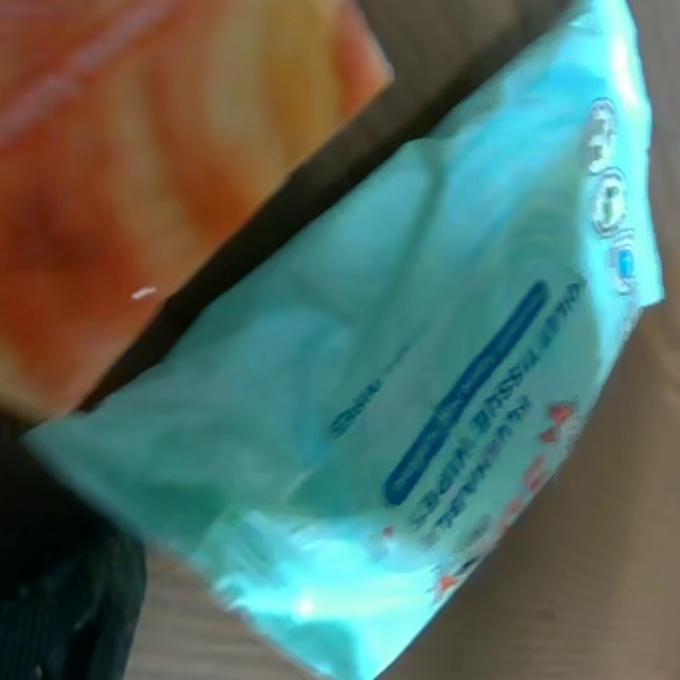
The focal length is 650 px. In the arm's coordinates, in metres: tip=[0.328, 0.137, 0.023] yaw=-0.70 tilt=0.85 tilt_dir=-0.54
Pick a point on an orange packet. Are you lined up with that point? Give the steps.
Orange packet: pixel (52, 145)
Going straight down, the gripper lands at: (386, 536)
Offset right in the picture ≈ -0.040 m
Offset up in the picture ≈ 0.059 m
Picture right, in the arm's axes = (cos(yaw), sin(yaw)) = (cos(-0.70), sin(-0.70)) = (0.765, -0.644)
Picture up, in the arm's axes = (-sin(yaw), cos(yaw)) = (0.644, 0.765)
Move = offset right × picture right + offset up × picture up = -0.040 × (0.765, -0.644) + 0.059 × (0.644, 0.765) = (0.007, 0.071) m
Target = tip + move = (0.328, 0.137) + (0.007, 0.071) = (0.335, 0.208) m
Distance to move = √(0.007² + 0.071²) = 0.071 m
Lined up (within 0.02 m)? 0.071 ≥ 0.02, so no
